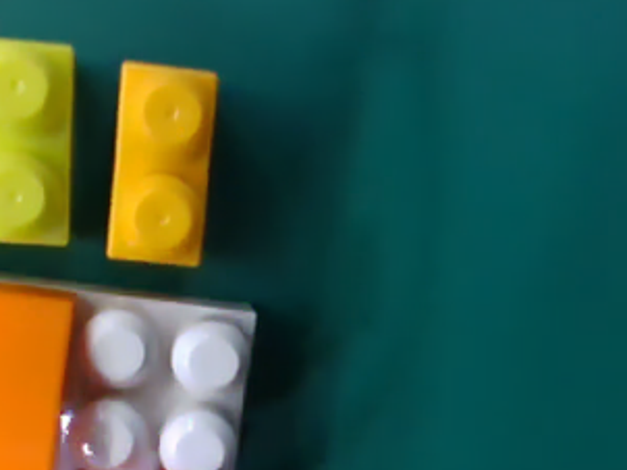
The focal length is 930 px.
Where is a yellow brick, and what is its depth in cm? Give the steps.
Position in the image: (165, 100)
Edges: (152, 260), (171, 68)
Apparent size = sqrt((171 - 152)**2 + (260 - 68)**2) = 193 px
Real size ~ 6.0 cm
Depth = focal length * real size / apparent size = 930 * 6.0 / 193 = 28.9 cm
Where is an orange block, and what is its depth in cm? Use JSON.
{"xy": [17, 342], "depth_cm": 30.3}
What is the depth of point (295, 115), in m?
0.350
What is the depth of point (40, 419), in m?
0.303
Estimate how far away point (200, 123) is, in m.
0.290
